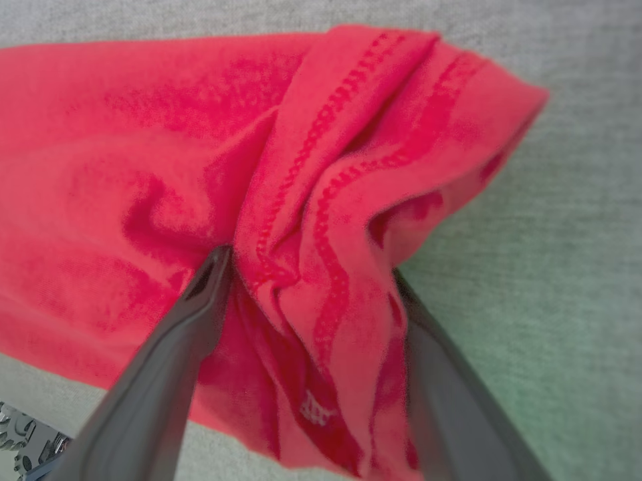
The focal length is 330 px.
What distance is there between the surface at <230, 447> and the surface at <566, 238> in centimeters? 12.6 centimeters
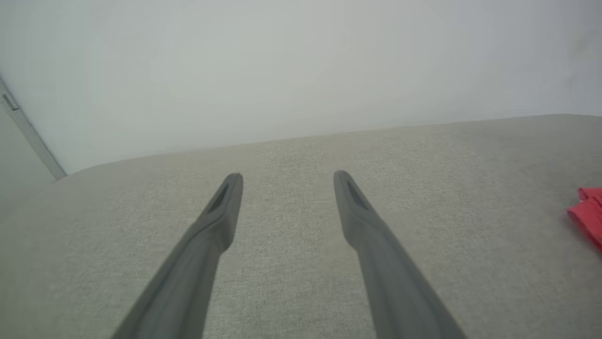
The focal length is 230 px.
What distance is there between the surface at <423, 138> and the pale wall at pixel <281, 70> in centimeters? 32.5 centimeters
